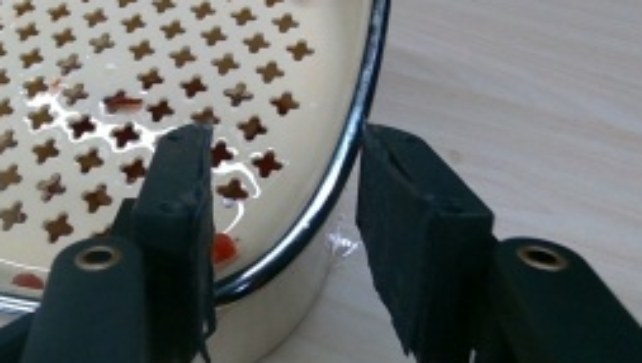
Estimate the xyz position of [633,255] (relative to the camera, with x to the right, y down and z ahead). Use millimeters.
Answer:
(120, 28, 239)

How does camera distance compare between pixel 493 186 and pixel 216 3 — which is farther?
pixel 493 186

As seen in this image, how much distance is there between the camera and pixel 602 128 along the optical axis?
0.873 feet

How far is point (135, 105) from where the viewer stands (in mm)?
187

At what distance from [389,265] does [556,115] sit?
0.20m

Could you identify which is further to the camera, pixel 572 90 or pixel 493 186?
pixel 572 90

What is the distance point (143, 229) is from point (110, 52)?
14.5cm

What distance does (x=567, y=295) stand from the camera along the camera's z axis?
0.07 meters

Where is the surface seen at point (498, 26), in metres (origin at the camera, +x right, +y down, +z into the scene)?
(0.090, -0.080, 0.293)

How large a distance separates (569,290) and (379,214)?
3.3 centimetres

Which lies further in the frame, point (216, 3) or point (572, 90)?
point (572, 90)

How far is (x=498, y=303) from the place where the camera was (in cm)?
7.4

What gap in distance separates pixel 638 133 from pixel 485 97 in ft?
0.21

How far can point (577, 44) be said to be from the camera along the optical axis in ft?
0.95

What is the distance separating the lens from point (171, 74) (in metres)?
0.19

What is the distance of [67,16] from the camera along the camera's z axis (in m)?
0.20

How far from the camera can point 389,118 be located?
0.868 feet

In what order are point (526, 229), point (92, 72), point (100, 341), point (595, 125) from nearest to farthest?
point (100, 341) → point (92, 72) → point (526, 229) → point (595, 125)

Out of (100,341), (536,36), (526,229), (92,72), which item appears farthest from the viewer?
(536,36)

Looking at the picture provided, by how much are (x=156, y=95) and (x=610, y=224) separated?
188 mm

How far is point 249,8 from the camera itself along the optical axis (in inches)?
8.03

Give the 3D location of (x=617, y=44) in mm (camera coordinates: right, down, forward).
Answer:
(144, -68, 290)

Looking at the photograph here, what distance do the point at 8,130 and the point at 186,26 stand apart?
0.07 metres
